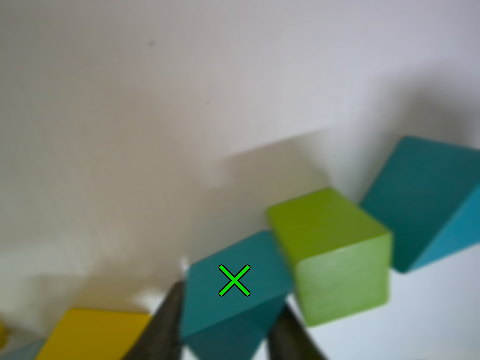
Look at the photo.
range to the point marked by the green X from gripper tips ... 2.7 cm
